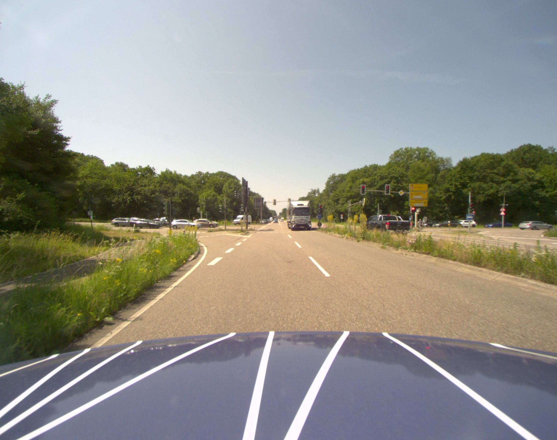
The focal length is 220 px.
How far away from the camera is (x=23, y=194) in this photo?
39.4ft

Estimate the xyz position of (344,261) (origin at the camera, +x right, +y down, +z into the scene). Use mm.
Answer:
(2473, 1559, 8340)

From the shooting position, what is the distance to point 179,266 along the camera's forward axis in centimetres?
738

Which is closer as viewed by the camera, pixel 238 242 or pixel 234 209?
pixel 238 242

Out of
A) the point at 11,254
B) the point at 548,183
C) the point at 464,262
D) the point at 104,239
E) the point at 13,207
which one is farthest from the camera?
the point at 548,183

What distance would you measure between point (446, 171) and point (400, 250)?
75207 millimetres

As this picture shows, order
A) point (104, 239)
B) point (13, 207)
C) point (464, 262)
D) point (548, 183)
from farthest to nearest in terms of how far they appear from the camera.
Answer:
point (548, 183) → point (104, 239) → point (13, 207) → point (464, 262)

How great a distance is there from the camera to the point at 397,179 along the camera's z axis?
58721 mm

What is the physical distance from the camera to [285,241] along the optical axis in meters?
15.4

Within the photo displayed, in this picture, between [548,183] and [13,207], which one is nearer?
[13,207]

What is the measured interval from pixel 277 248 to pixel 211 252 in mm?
3630

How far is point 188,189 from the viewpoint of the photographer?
62557 millimetres

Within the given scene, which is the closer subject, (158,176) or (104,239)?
(104,239)

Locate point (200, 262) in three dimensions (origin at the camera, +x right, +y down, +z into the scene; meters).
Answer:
(-3.16, 1.73, 8.74)

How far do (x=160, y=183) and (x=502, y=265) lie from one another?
227 feet

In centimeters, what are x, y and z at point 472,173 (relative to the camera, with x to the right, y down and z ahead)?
(4969, -1179, 5823)

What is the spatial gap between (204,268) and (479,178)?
75014 mm

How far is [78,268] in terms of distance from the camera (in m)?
8.53

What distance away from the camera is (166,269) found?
244 inches

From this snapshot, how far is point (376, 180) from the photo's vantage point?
6161cm

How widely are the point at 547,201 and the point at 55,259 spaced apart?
297 feet

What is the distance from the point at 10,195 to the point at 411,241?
790 inches

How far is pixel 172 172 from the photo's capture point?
6724cm
